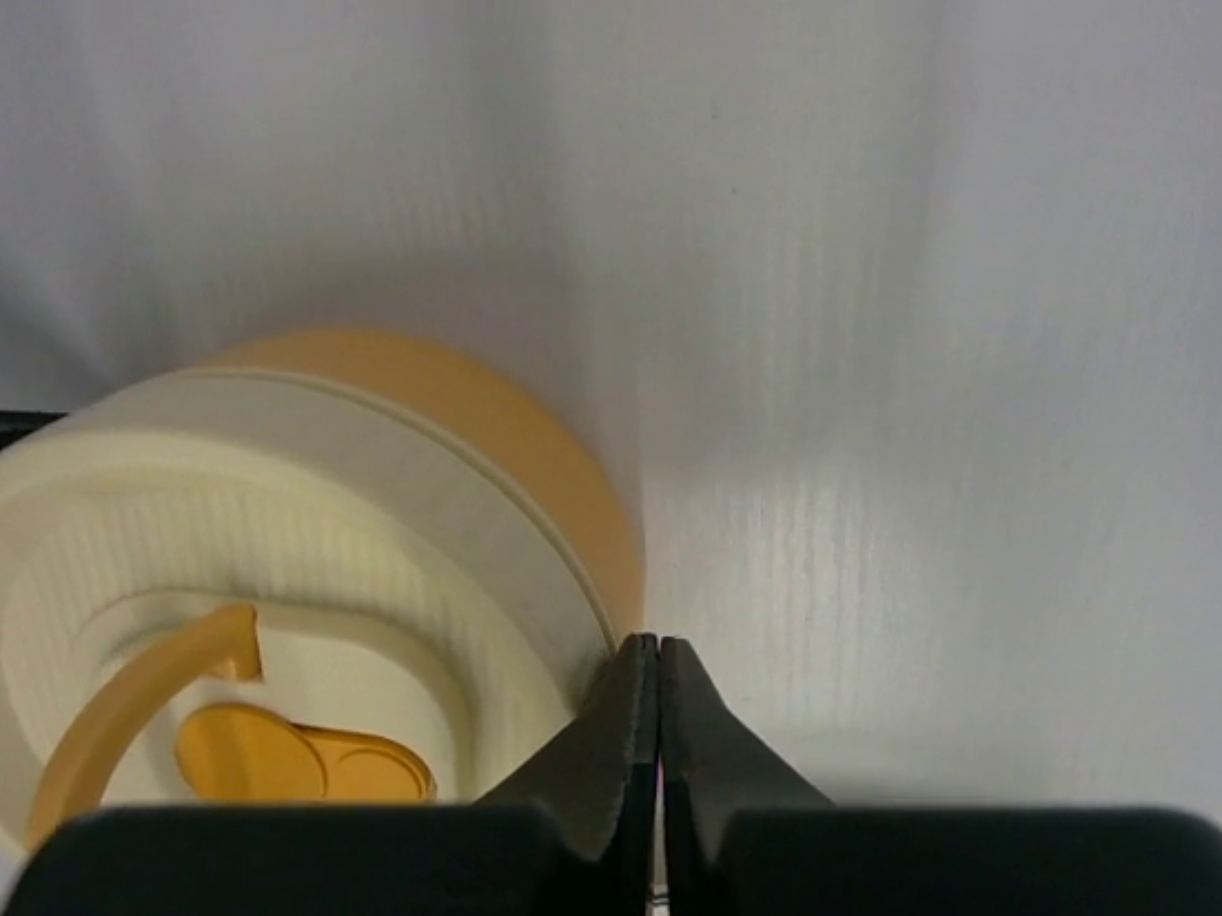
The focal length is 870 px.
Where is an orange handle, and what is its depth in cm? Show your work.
Location: (218, 644)
Endpoints: (33, 797), (254, 621)
Size in pixels = √((254 - 33)² + (797 - 621)²) = 283 px
Physical size ≈ 3.8 cm
Distance = focal length · physical size / size in pixels = 870 · 3.8 / 283 = 11.7 cm
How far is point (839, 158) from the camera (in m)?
0.15
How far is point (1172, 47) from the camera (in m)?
0.13
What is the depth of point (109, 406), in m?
0.12
